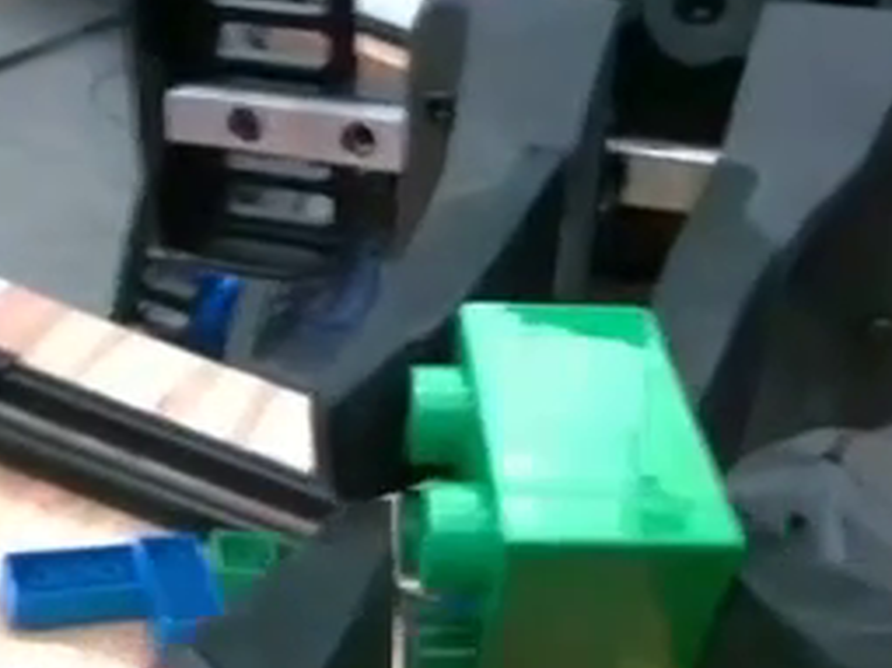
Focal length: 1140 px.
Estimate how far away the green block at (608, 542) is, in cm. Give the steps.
Real size ≈ 2.8 cm
Edge pixels: (407, 542), (743, 542)
Apparent size = 743 - 407 = 336 px
Distance = focal length × real size / apparent size = 1140 × 2.8 / 336 = 9.5 cm
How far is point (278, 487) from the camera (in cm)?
66.2
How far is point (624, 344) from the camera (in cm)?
11.0
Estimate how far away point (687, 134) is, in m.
0.177
